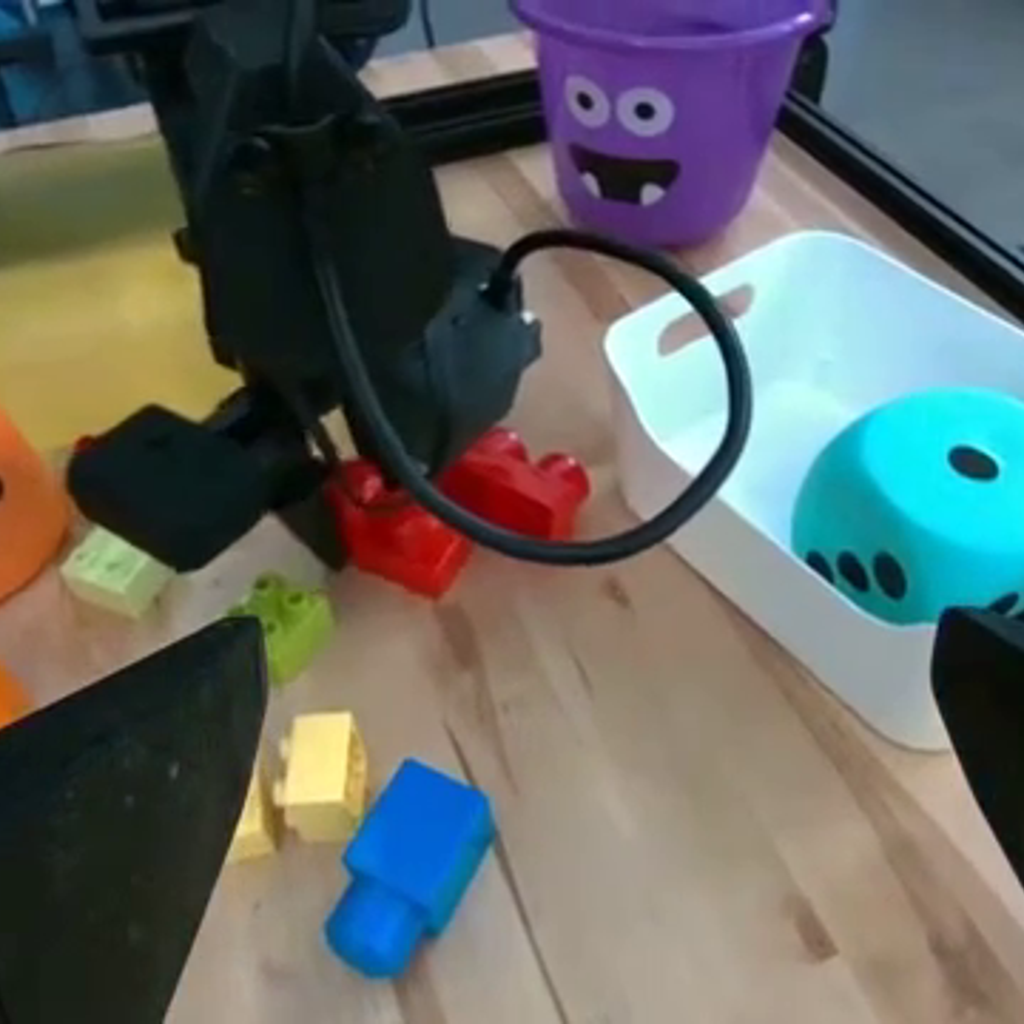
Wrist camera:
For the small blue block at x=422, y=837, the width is 3.7cm.
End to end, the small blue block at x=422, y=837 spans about 6.0cm.
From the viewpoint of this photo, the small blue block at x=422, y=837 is 28.3cm away.
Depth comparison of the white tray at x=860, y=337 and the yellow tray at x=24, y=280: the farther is the yellow tray.
